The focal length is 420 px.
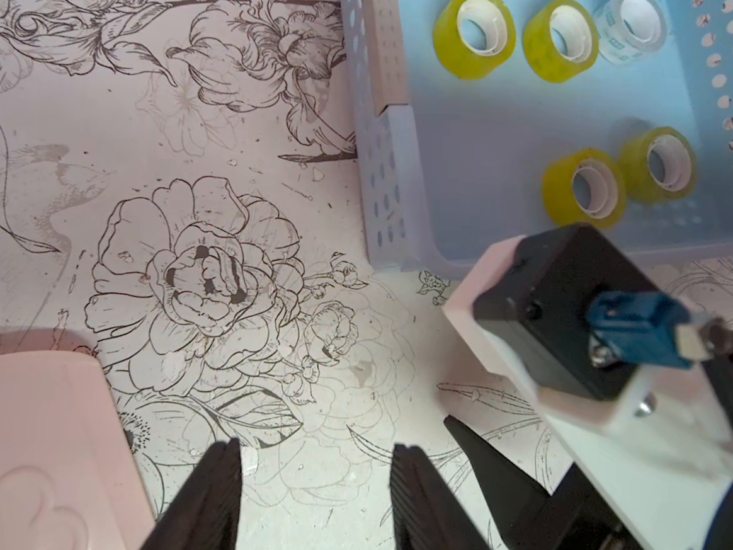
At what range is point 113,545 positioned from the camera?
0.190m

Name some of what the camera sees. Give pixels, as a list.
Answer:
- transparent tape (473, 31)

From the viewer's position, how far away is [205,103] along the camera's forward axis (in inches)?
8.50

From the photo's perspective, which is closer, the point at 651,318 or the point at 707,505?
the point at 651,318

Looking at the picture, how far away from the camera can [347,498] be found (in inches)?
8.99

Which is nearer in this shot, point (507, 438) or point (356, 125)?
point (356, 125)

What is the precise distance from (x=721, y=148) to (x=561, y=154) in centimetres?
12.1

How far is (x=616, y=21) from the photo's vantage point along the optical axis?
0.968ft

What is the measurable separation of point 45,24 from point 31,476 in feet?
0.674

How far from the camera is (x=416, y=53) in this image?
0.851 ft

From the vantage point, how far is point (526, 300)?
104 mm

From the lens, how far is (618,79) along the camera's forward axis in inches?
12.25

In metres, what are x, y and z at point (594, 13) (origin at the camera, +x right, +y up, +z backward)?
(0.162, 0.177, -0.309)

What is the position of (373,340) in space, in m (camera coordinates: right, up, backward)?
(0.001, -0.032, -0.239)

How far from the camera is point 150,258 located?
202 mm

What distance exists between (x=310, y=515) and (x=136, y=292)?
134mm

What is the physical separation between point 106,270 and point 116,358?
0.130 ft

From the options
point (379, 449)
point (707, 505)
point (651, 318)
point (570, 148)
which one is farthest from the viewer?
point (570, 148)
